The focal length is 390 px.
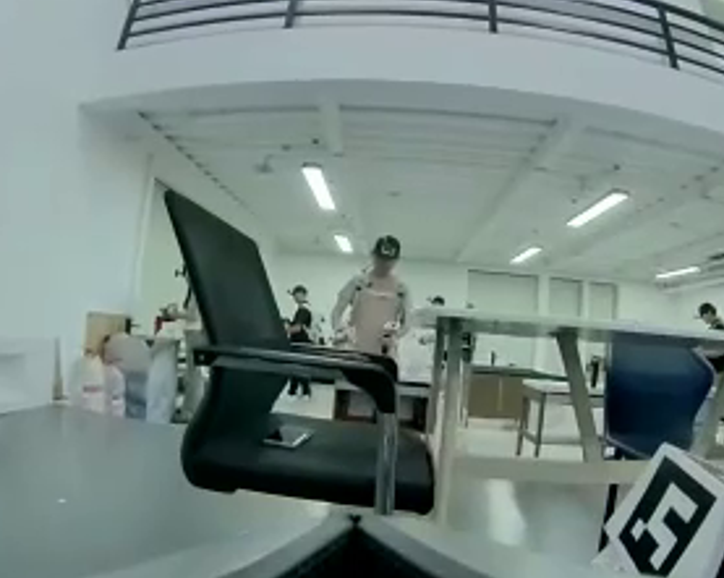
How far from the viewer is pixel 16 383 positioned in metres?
1.899

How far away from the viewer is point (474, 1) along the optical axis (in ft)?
8.286

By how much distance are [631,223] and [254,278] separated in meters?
4.912

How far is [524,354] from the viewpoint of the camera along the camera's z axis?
5.773 m

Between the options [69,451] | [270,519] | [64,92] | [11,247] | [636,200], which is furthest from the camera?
[636,200]

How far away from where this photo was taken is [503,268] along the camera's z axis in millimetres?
5604

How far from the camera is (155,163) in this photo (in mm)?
3376

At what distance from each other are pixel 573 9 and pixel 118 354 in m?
4.253

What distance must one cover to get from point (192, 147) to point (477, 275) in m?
3.988

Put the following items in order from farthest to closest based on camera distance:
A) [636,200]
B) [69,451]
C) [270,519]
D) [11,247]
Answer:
[636,200] > [11,247] > [69,451] > [270,519]

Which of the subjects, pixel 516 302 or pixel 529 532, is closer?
pixel 529 532

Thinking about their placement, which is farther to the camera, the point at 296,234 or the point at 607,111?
the point at 296,234

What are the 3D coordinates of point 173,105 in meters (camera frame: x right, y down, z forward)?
(-1.321, -1.337, 2.591)

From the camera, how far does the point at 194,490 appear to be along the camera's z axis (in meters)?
1.379

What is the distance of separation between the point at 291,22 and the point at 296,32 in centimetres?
26.7

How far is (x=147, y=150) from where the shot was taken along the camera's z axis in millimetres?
3337

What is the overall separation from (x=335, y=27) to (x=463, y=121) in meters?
1.166

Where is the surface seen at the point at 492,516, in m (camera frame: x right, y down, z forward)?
(0.528, 0.890, 1.381)

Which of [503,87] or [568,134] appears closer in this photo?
[503,87]

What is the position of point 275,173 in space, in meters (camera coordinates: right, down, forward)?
(-0.889, -1.213, 4.065)

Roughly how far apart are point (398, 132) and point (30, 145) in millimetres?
2677

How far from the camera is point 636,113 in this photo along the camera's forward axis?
7.434 feet

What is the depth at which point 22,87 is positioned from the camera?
192.8 centimetres
